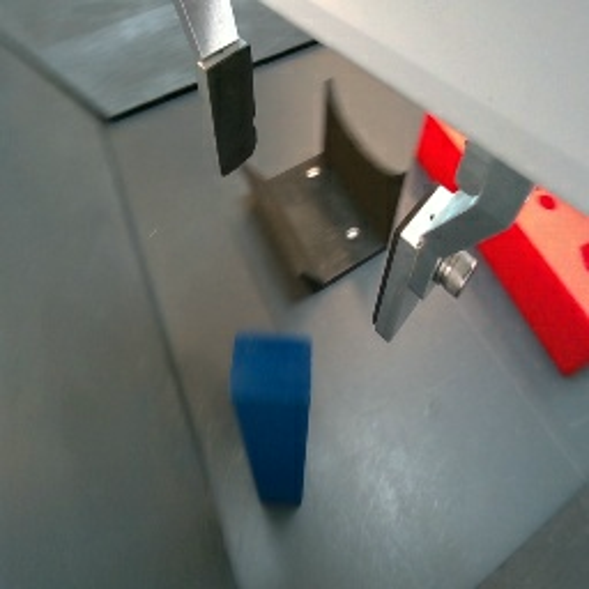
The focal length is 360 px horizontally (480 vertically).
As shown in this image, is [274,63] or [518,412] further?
[274,63]

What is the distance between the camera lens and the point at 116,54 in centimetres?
45.1

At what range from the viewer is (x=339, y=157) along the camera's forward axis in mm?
379

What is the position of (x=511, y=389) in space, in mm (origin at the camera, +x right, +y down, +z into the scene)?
(185, 59, 294)

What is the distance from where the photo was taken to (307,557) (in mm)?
245

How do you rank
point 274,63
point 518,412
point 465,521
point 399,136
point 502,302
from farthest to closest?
point 274,63
point 399,136
point 502,302
point 518,412
point 465,521

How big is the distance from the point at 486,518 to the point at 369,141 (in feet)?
1.04

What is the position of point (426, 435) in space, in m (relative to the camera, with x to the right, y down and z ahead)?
(0.109, 0.083, 0.279)

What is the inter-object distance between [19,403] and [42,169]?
0.632ft

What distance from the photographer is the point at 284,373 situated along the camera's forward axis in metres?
0.14

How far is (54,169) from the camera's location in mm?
336

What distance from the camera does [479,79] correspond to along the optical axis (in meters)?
0.06

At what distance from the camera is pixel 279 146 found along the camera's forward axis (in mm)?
430

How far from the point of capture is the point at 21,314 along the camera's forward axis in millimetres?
237

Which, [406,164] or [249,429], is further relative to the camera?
[406,164]

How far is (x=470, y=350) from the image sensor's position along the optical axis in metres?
0.31

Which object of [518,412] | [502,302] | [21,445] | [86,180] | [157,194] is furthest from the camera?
[157,194]

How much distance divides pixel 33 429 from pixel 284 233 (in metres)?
0.21

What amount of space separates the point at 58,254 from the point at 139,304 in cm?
6.8

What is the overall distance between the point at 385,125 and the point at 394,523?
34.0 centimetres

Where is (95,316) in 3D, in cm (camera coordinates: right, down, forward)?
(-14.9, 1.3, 27.6)

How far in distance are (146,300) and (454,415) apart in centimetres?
27.2

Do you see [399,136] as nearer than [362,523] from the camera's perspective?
No
